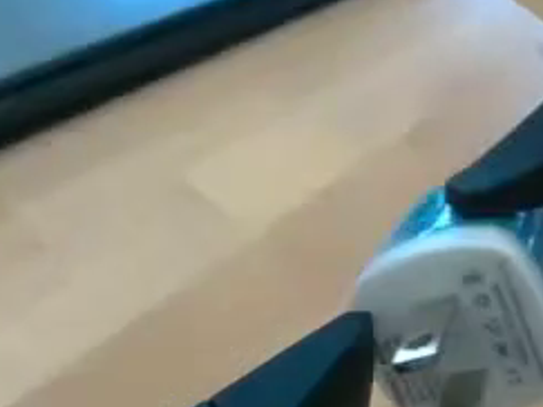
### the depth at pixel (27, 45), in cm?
160.8 centimeters.

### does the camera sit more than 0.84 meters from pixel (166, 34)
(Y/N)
N.

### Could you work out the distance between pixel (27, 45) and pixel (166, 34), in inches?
51.7 inches.

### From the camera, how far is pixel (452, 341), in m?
0.104 meters.

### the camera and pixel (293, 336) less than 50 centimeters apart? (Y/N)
Y.

